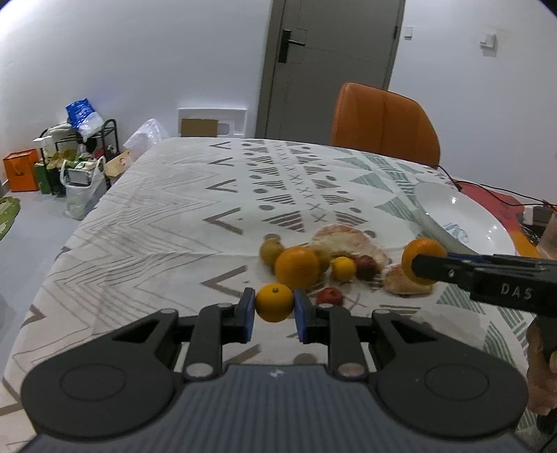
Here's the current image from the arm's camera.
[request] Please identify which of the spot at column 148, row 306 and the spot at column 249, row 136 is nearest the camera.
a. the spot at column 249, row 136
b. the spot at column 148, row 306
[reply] b.
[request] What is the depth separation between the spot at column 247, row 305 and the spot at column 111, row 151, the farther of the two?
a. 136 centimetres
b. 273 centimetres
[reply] a.
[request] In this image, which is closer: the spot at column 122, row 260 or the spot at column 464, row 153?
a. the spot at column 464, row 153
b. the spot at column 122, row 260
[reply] b.
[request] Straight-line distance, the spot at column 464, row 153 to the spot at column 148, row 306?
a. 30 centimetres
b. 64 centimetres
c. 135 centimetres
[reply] c.
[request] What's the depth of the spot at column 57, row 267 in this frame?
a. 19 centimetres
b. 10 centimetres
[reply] a.
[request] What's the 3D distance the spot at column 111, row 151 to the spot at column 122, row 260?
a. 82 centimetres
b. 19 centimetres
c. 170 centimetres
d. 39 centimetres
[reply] c.
